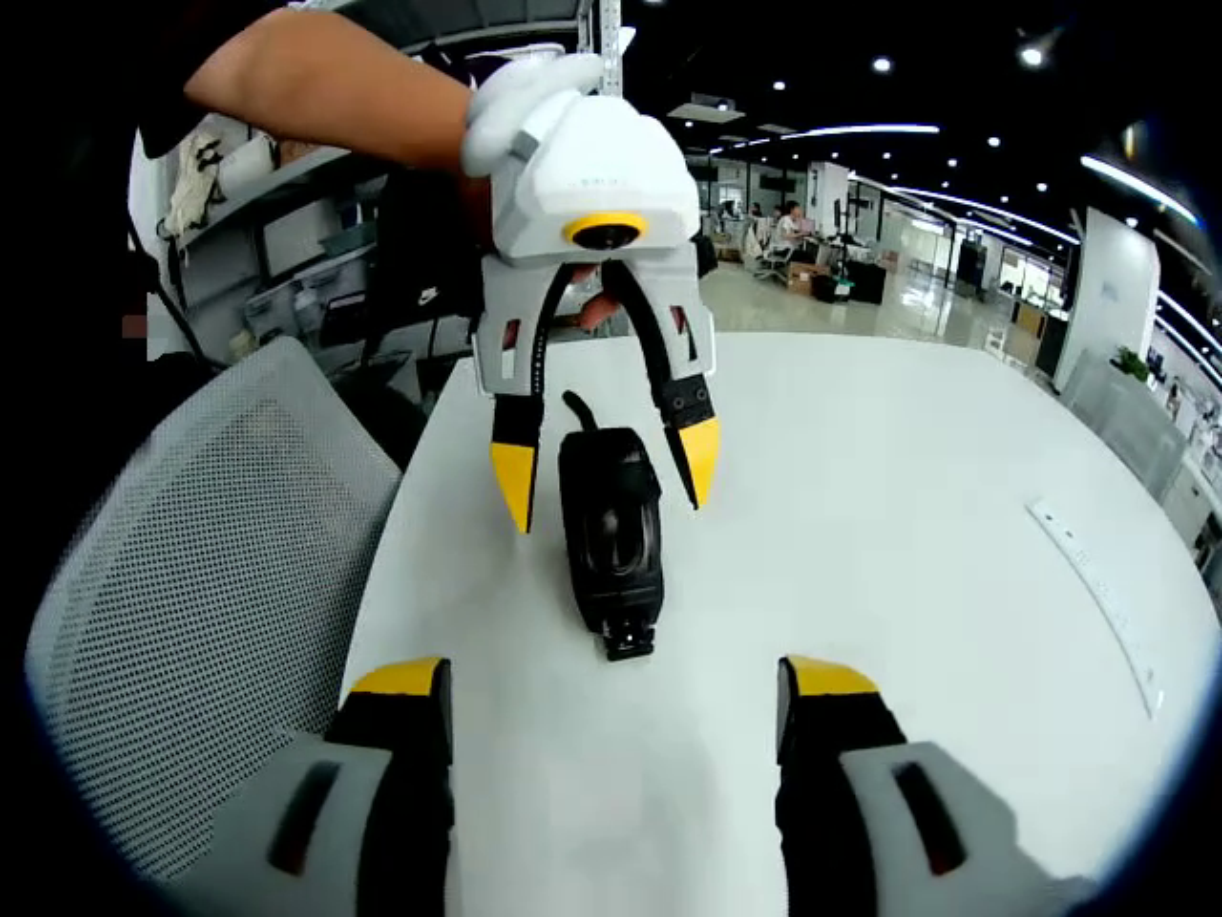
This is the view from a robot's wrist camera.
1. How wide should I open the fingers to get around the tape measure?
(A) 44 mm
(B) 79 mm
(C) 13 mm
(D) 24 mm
(A)
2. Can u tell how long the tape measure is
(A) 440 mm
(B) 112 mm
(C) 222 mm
(B)
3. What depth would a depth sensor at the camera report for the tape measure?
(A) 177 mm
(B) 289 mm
(A)
